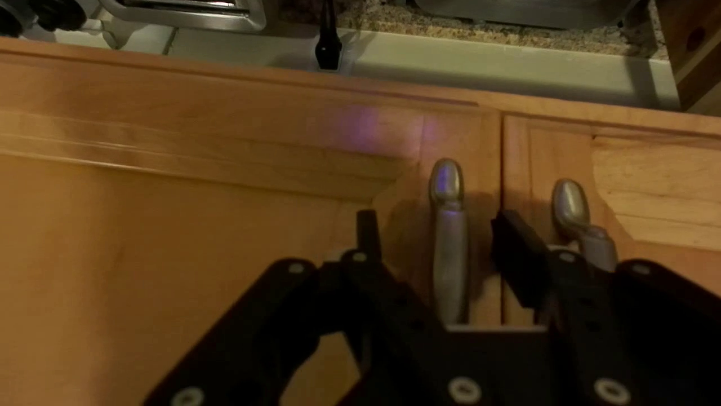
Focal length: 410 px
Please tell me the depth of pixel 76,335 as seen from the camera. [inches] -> It's roughly 6.7 in from the lens.
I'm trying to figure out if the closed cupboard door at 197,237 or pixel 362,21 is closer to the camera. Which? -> The closer one is the closed cupboard door at 197,237.
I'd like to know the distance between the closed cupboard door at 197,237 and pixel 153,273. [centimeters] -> Looks like 2.3 cm.
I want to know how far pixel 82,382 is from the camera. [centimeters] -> The depth is 16.4 cm.
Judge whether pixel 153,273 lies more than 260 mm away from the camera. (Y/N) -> N
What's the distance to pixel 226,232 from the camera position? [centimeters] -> Close to 18.7 cm.
